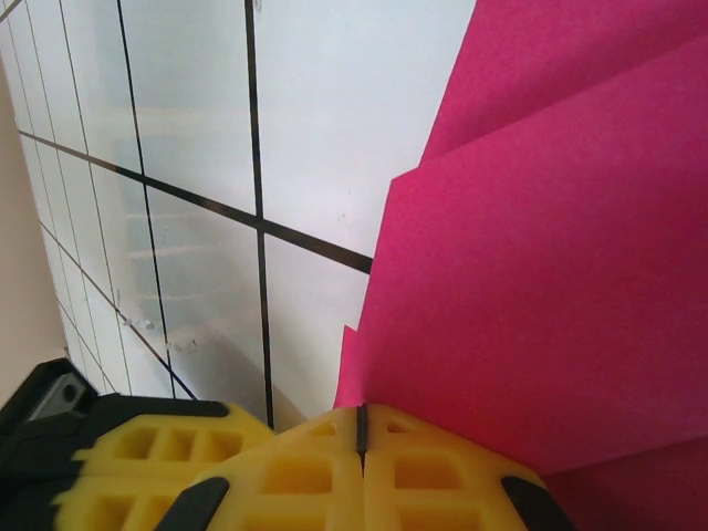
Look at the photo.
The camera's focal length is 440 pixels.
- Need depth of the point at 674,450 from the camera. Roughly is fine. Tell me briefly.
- Estimated at 6 centimetres.
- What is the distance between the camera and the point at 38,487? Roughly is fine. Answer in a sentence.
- I'd say 11 centimetres.
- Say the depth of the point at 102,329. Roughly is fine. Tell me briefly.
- About 36 centimetres.
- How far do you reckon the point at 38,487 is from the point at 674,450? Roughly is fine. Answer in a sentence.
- That's roughly 14 centimetres.
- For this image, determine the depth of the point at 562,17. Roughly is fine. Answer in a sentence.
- The point at 562,17 sits about 5 centimetres away.
